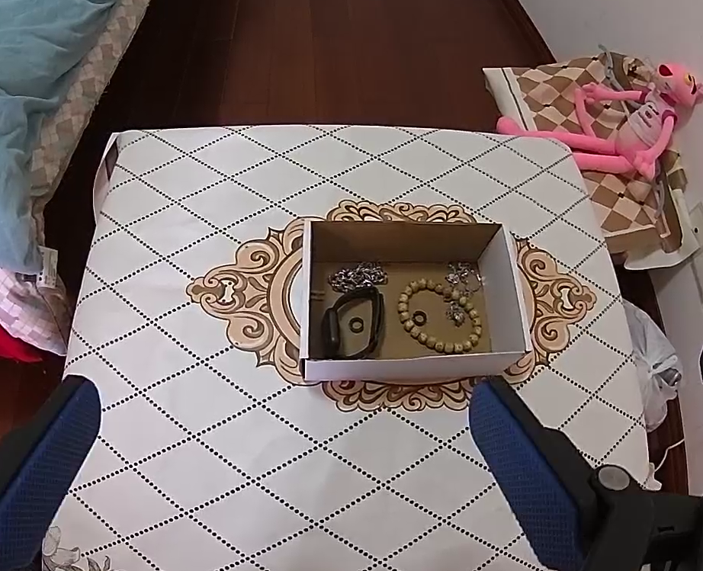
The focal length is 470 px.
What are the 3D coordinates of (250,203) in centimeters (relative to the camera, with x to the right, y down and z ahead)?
(-10.2, -8.3, 46.4)

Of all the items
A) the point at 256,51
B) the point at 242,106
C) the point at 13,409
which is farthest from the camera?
the point at 256,51

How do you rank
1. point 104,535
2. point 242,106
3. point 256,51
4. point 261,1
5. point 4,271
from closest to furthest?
point 104,535, point 4,271, point 242,106, point 256,51, point 261,1

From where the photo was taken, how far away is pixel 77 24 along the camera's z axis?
485 mm

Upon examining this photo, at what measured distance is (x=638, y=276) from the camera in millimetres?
911

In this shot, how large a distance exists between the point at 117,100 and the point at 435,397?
1156mm

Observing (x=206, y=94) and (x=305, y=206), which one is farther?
(x=206, y=94)

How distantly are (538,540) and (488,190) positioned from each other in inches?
18.17

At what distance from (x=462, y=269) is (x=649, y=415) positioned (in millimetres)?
600

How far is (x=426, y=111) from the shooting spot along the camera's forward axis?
1.153m

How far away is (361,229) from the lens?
39.2 cm

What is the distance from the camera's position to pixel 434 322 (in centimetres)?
42.4

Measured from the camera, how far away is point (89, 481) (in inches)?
12.94

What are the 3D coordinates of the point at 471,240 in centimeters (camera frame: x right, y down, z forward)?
(11.0, -3.9, 41.6)

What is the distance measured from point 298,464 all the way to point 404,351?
13.3 centimetres

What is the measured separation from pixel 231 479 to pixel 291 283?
0.605 ft

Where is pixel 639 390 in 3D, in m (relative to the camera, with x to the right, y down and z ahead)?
(0.302, 0.113, 0.411)

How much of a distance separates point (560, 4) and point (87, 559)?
61.50 inches

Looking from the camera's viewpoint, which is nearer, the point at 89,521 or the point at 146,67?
the point at 89,521

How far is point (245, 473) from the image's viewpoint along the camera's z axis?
0.353 meters

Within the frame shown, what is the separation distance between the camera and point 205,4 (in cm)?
131.7

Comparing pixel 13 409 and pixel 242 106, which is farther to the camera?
pixel 242 106

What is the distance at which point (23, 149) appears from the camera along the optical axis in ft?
1.331
